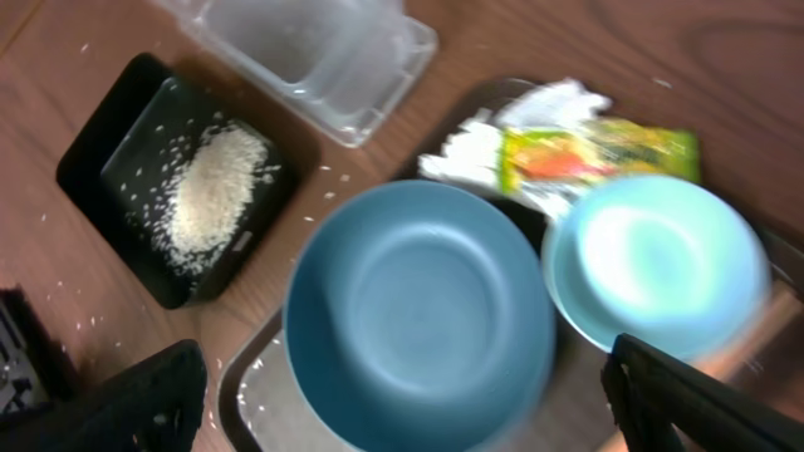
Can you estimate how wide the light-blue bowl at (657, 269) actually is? I'd estimate 11.9cm.
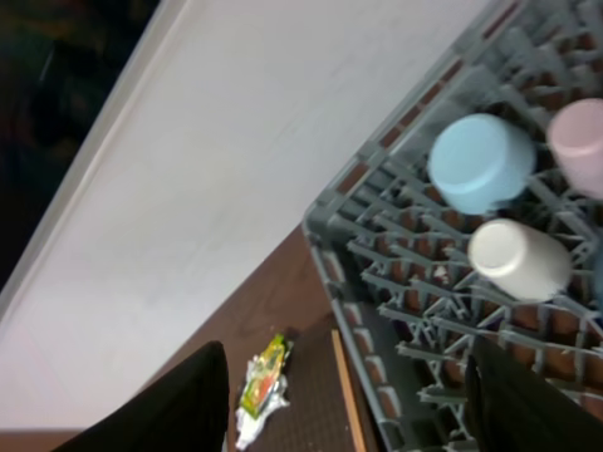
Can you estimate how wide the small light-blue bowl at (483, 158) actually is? I'd estimate 11.1cm.
